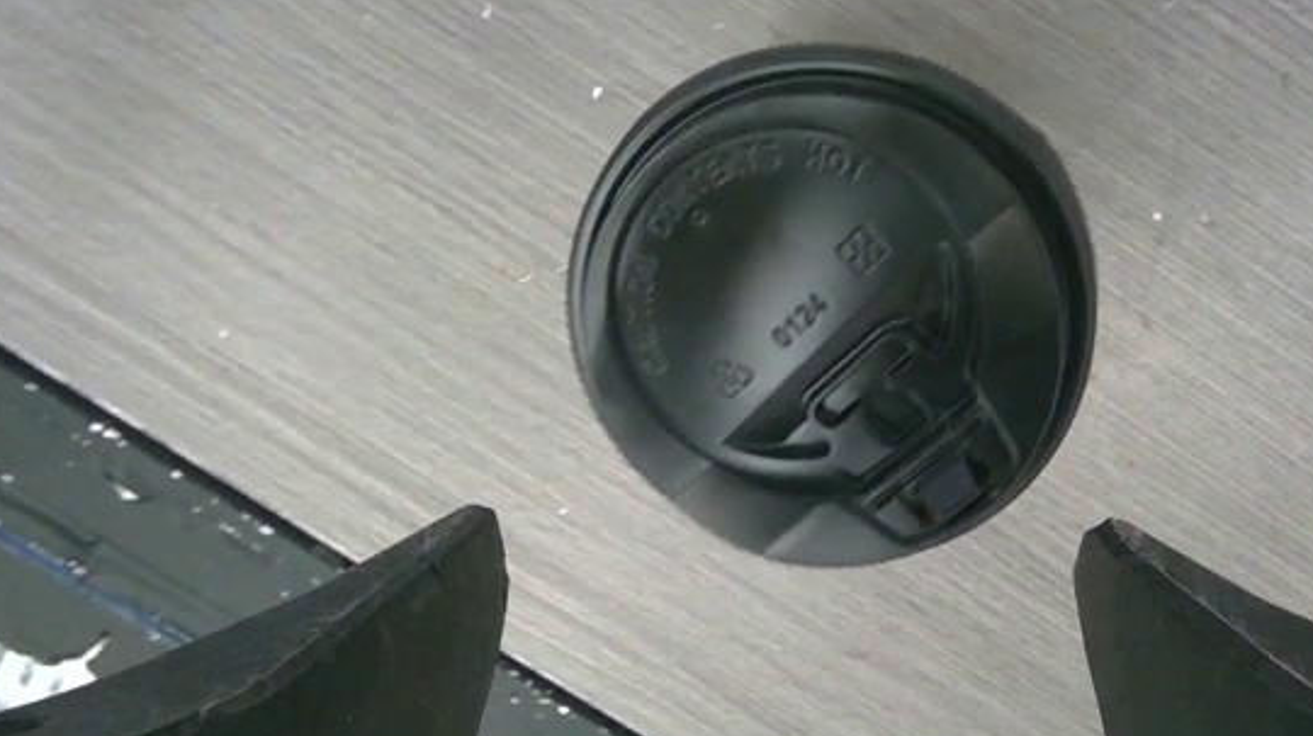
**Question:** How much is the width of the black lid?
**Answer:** 8.6 cm.

